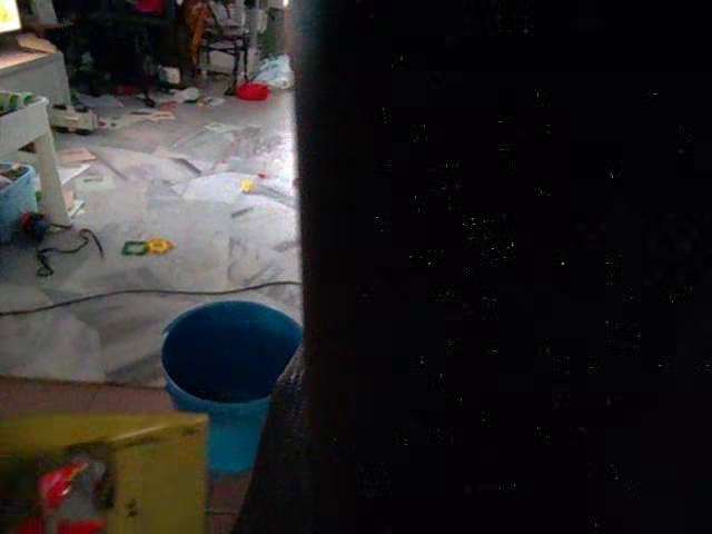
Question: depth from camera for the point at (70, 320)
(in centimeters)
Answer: around 112.0 centimeters

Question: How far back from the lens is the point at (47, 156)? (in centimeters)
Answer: around 129.9 centimeters

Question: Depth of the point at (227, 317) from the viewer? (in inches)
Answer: around 35.3 inches

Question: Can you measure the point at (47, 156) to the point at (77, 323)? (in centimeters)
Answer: around 52.8 centimeters

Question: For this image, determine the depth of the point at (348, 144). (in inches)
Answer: around 1.8 inches

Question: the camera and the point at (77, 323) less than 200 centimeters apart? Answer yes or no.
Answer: yes

